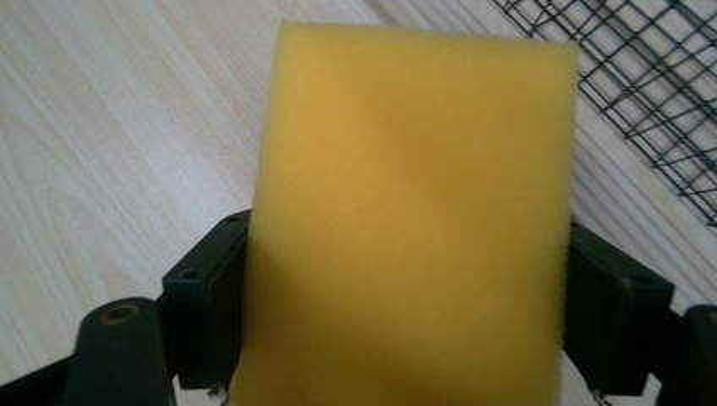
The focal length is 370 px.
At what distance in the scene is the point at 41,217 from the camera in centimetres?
15.2

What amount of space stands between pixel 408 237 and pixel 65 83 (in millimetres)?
174

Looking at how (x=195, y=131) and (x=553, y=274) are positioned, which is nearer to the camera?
(x=553, y=274)

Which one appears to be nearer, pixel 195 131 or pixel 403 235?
pixel 403 235

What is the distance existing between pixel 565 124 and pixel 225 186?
0.120 m

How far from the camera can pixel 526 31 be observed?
5.65 inches

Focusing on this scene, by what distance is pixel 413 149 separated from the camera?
0.068 m

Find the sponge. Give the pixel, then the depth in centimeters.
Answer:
(413,220), 6.8 centimeters

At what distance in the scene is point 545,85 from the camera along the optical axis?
0.068 m

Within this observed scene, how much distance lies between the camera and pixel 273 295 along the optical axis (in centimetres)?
7.1

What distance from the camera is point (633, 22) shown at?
141mm

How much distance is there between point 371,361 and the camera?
0.069 metres

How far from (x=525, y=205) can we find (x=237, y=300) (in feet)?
0.187

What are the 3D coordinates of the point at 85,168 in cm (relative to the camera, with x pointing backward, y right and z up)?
(-15.3, -11.4, 1.4)

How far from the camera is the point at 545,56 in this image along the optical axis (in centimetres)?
6.8

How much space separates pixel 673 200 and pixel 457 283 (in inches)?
4.62

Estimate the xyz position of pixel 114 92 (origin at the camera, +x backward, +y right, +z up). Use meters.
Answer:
(-0.156, -0.104, 0.047)

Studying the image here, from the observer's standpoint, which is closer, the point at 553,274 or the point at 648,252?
the point at 553,274
